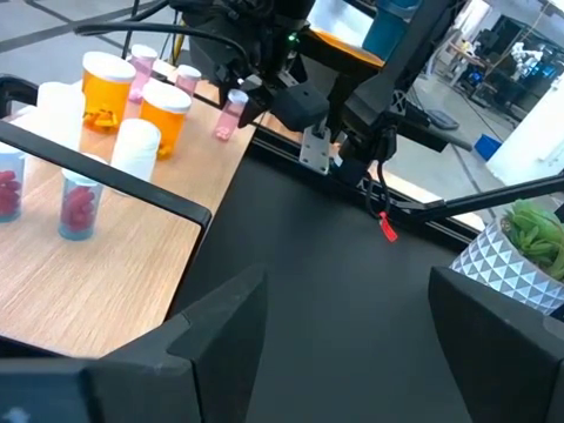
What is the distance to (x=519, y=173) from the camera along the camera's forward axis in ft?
13.129

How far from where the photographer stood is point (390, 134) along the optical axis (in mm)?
558

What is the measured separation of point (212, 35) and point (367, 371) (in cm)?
34.8

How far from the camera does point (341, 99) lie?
2.901ft

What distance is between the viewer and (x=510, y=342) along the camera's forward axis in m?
0.065

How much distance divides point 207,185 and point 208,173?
2.3 centimetres

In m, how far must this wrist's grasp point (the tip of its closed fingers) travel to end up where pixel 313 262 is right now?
0.352

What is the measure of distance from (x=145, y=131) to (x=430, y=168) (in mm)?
3415

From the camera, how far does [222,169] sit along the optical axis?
0.445 meters

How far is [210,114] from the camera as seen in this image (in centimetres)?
53.1

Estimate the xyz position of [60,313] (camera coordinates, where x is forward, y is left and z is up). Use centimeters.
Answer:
(24.6, 13.6, -6.3)

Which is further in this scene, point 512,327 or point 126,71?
point 126,71

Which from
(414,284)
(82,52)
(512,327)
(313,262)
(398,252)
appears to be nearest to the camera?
(512,327)

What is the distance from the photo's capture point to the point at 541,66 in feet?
14.826

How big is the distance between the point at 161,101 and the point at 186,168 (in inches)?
2.94

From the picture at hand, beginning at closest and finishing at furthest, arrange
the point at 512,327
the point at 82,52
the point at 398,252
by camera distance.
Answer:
the point at 512,327 → the point at 398,252 → the point at 82,52

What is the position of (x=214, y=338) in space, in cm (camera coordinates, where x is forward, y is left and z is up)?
(6.6, 1.1, -2.2)

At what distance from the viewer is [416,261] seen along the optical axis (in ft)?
1.820

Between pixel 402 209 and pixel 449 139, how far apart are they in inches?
19.41

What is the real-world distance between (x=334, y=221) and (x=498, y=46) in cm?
544.1

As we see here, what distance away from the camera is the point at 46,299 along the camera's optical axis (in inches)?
9.78

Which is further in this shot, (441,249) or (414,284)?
(441,249)

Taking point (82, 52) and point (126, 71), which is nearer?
point (126, 71)

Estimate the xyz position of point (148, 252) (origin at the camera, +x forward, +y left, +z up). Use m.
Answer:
(0.310, 0.104, -0.032)

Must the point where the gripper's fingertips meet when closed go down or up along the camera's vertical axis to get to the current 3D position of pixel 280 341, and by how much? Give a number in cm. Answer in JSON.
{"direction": "down", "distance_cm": 10.0}

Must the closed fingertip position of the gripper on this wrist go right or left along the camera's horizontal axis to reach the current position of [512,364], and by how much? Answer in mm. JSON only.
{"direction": "right", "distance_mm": 22}

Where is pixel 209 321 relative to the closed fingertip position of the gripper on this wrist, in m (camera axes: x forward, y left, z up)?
(-0.036, 0.033, 0.000)
